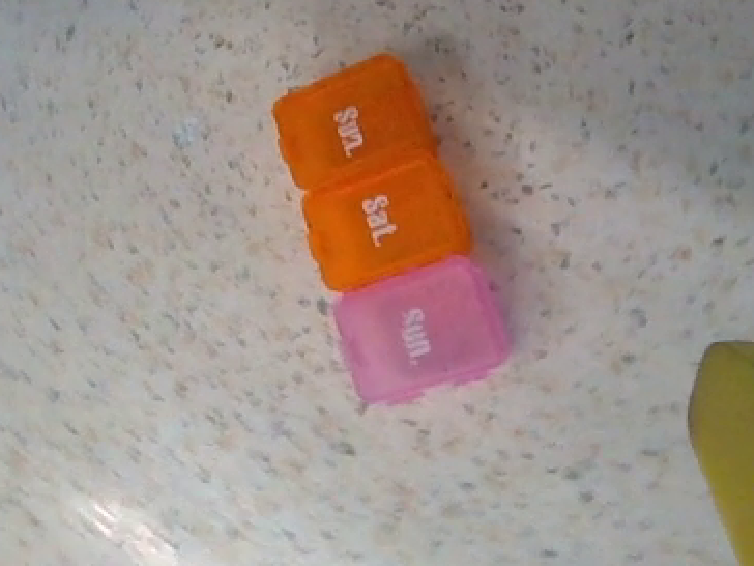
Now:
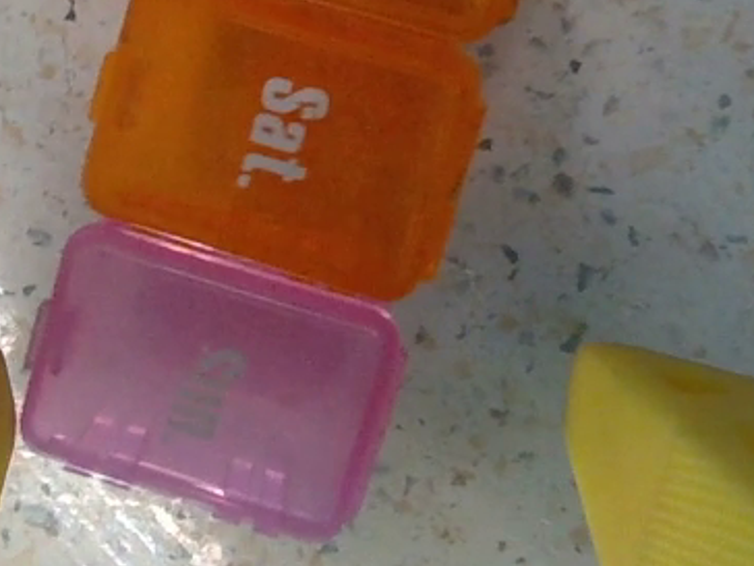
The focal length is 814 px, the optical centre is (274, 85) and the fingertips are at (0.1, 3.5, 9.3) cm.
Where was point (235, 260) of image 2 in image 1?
[396, 275]
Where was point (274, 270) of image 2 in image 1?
[411, 269]
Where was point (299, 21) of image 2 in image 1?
[360, 179]
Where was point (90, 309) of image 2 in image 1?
[359, 333]
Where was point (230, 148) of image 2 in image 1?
[367, 235]
